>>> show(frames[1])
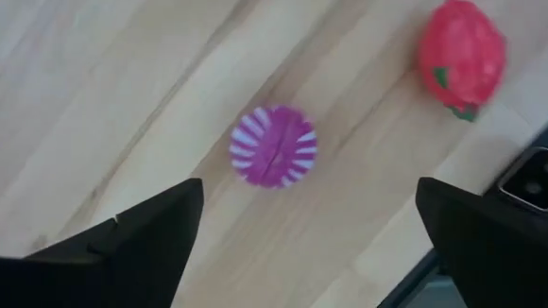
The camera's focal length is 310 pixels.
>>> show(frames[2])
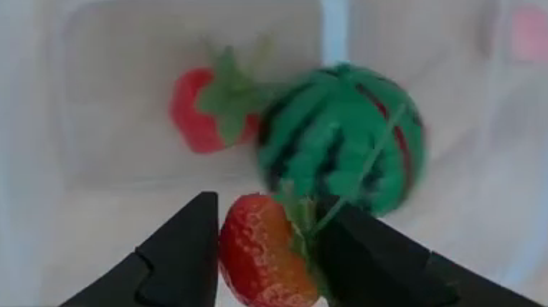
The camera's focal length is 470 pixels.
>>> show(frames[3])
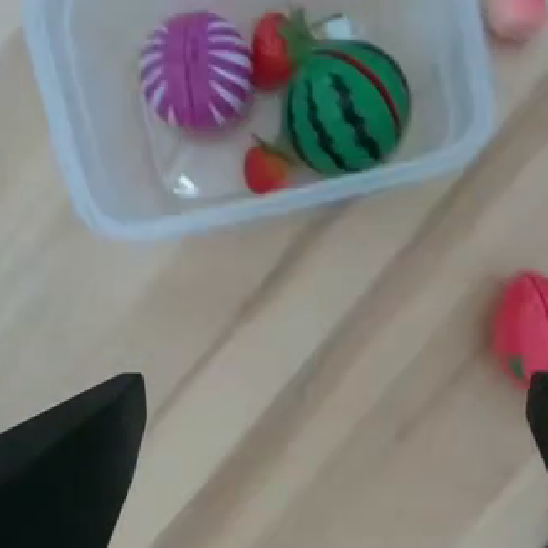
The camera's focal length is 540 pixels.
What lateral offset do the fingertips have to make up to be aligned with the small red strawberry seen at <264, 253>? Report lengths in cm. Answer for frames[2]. 0.3 centimeters left
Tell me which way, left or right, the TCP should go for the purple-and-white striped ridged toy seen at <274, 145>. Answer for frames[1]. left
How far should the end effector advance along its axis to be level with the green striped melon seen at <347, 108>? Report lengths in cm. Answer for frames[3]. 16.4 centimeters
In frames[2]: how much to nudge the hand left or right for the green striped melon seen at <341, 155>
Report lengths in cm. 2.7 centimeters right
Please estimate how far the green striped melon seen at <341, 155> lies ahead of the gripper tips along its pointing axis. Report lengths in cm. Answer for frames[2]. 4.7 centimeters
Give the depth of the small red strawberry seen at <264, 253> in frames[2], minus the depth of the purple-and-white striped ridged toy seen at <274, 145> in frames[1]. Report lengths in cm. -8.6 centimeters
